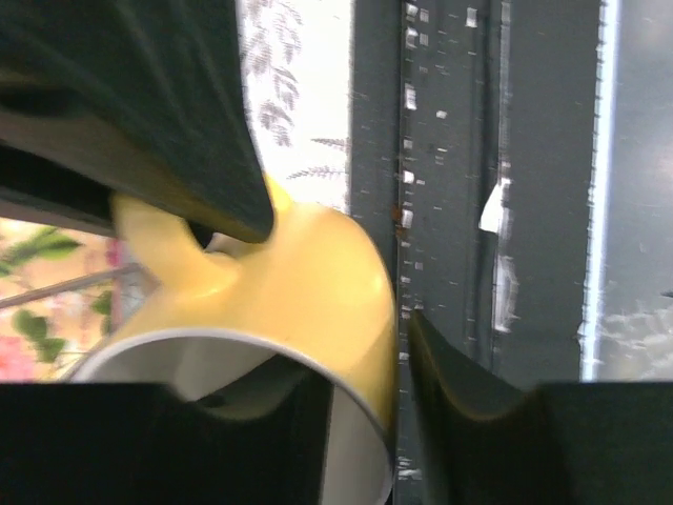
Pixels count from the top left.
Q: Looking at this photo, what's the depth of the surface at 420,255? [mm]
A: It's roughly 282mm from the lens.
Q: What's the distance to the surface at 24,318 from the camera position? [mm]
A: Roughly 292mm.
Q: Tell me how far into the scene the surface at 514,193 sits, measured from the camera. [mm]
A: Around 274mm.
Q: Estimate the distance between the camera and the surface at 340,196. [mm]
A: It's about 282mm away.
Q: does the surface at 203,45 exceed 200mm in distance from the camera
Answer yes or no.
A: no
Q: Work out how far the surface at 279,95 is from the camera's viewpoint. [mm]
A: Its depth is about 278mm.
